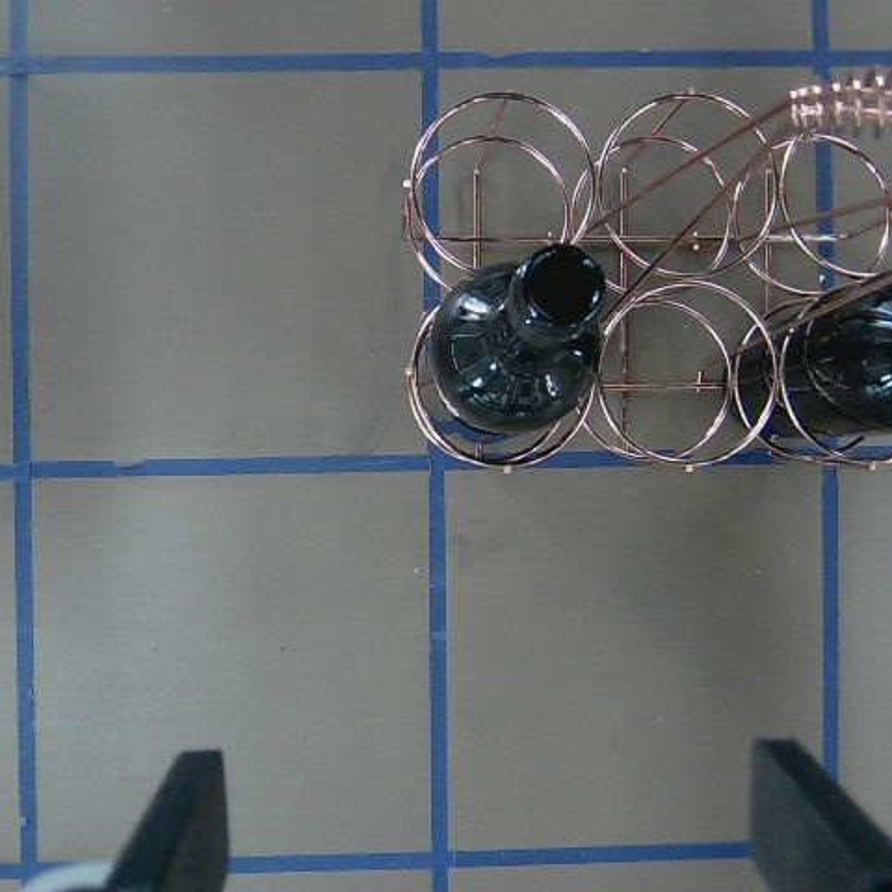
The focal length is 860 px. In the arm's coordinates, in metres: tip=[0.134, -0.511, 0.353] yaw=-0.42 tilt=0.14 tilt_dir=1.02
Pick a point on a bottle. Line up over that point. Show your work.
Bottle: at (523, 314)
Where the gripper would land: (431, 568)
Offset right in the image ≈ 0.023 m
Offset up in the image ≈ 0.102 m
Image right, in the arm's axes = (cos(yaw), sin(yaw)) = (cos(-0.42), sin(-0.42)) = (0.913, -0.408)
Image up, in the arm's axes = (-sin(yaw), cos(yaw)) = (0.408, 0.913)
Move = offset right × image right + offset up × image up = 0.023 × (0.913, -0.408) + 0.102 × (0.408, 0.913) = (0.063, 0.084) m
Target = tip + move = (0.134, -0.511) + (0.063, 0.084) = (0.197, -0.427) m
Distance to move = √(0.063² + 0.084²) = 0.105 m
Lined up already (within 0.02 m)? 0.105 ≥ 0.02, so no
